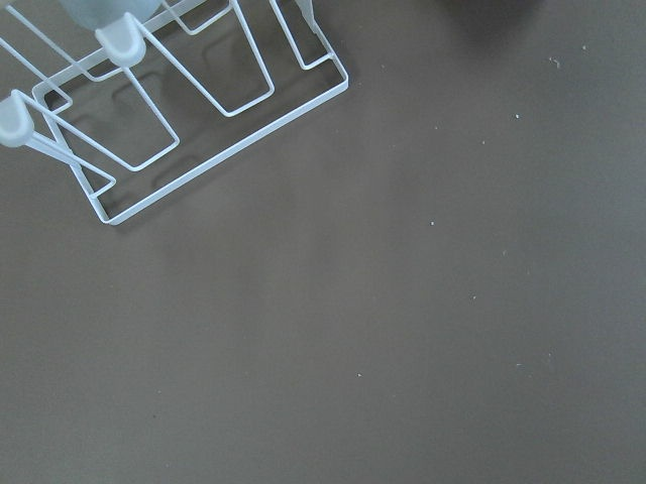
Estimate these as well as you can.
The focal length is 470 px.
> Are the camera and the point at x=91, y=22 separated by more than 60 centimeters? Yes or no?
no
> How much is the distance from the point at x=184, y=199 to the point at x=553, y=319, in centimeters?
My estimate is 30.6 centimeters.
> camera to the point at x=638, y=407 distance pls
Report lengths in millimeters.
354 millimeters or so.
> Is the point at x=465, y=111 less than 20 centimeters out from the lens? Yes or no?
no
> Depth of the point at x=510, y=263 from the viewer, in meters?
About 0.367 meters.
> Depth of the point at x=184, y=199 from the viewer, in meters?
That's 0.382 meters.
